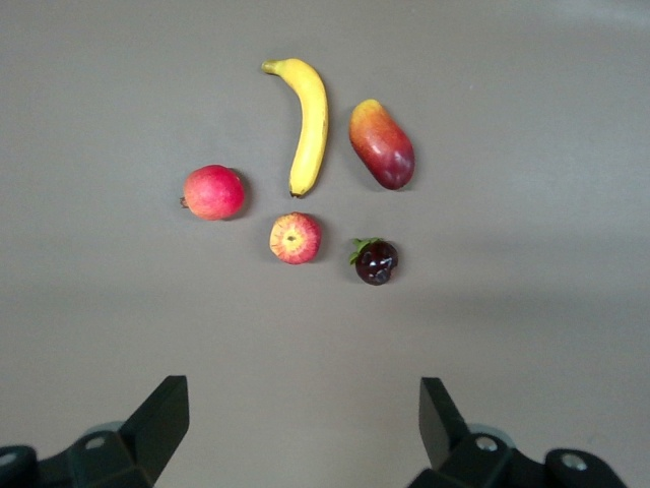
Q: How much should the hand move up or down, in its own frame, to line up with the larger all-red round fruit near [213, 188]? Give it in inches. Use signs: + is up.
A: +4.3
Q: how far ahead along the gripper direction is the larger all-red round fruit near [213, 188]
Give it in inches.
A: 14.0
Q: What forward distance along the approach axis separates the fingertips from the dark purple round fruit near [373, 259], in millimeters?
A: 354
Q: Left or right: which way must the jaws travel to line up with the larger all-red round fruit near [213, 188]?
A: left
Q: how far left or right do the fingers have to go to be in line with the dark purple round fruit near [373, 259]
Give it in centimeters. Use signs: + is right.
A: +6.8
